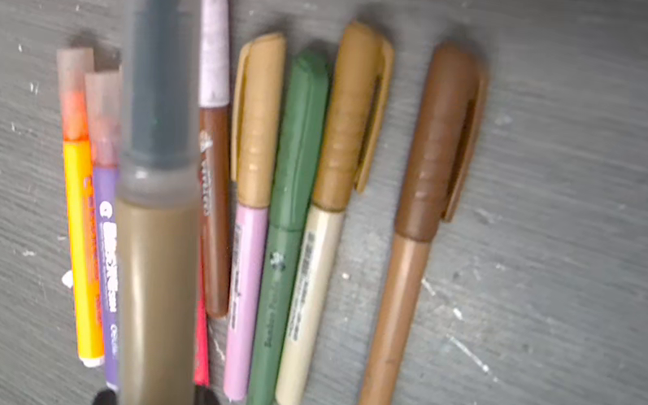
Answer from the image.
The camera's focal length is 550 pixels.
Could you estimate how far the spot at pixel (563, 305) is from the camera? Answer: ~208mm.
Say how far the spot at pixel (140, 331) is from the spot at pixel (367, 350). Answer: ~161mm.
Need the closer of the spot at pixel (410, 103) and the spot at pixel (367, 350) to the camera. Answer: The spot at pixel (410, 103).
